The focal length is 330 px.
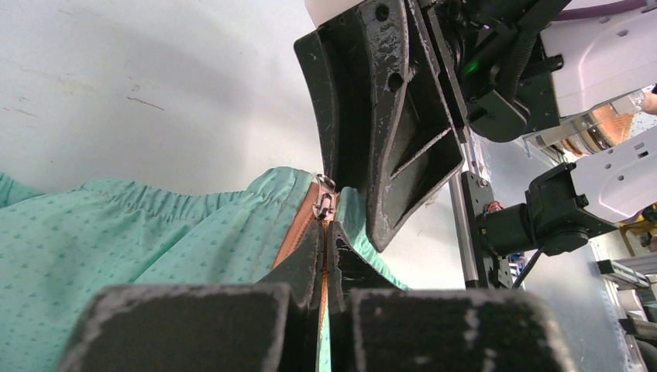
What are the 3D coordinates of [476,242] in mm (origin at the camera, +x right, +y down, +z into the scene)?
(194, 74, 441)

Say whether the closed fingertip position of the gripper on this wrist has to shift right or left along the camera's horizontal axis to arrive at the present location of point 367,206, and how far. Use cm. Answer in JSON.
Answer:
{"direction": "right", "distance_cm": 1.9}

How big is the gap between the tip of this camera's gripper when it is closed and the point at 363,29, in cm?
9.7

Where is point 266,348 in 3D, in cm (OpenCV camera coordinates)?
(-0.6, 1.5, 3.1)

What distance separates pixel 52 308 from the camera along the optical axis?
16.1cm

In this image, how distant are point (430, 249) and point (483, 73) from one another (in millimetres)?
221

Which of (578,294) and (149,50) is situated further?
(578,294)

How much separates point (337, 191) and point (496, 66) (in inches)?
6.37

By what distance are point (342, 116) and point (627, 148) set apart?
1.072 feet

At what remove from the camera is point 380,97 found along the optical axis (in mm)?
160

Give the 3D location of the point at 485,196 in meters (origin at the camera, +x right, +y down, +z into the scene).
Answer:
(0.235, 0.014, 0.506)

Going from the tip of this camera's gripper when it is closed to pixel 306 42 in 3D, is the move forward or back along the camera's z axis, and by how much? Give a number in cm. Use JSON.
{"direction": "forward", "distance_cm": 3.9}

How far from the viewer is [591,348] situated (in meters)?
0.560

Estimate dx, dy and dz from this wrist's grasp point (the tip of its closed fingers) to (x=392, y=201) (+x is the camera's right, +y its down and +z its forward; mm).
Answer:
(32, -11, 10)

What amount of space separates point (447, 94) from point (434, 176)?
47mm

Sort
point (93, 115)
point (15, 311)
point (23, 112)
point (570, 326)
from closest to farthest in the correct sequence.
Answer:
point (15, 311) < point (23, 112) < point (93, 115) < point (570, 326)

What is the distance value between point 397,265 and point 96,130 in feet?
0.955

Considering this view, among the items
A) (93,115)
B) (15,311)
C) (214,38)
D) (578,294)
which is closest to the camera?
(15,311)

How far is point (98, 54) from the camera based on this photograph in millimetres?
244

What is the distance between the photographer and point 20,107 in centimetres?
20.4

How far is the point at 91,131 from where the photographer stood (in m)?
0.223

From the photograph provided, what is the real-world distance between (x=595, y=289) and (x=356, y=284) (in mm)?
815

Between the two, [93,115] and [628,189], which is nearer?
[93,115]

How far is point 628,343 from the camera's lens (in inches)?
26.44

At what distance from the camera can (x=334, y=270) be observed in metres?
0.089

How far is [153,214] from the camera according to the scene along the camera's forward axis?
18.9 centimetres
